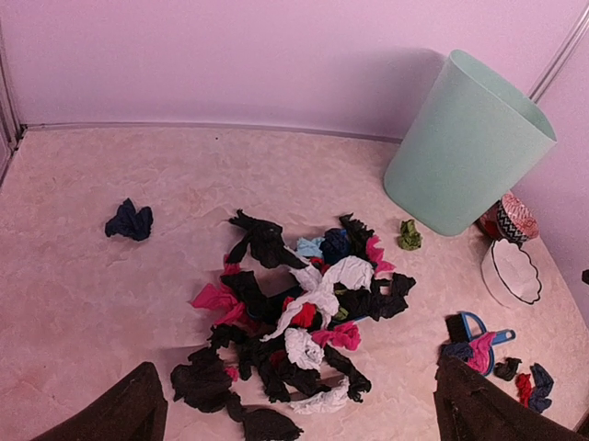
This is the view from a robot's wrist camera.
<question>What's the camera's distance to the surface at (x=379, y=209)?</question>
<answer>The depth is 53.2 cm.</answer>
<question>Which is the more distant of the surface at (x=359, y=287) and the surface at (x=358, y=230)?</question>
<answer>I think the surface at (x=358, y=230).</answer>
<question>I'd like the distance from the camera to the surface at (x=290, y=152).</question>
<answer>It's roughly 55.4 cm from the lens.</answer>
